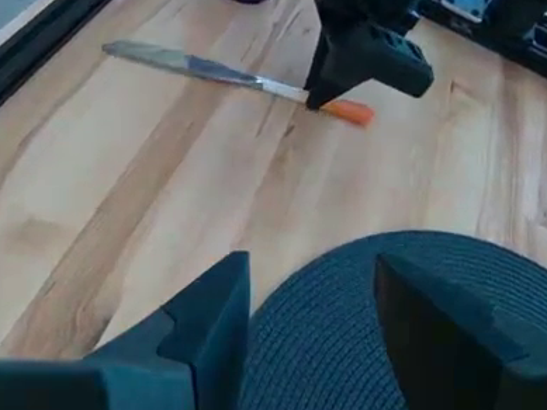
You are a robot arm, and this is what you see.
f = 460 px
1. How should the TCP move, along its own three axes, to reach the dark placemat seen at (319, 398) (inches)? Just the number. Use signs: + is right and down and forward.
[0.5, 5.6, 4.3]
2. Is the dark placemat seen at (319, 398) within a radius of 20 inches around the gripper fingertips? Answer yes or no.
Yes
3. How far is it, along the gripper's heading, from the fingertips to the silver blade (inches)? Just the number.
10.8
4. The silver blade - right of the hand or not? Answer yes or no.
No
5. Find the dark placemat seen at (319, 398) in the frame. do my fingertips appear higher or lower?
Higher
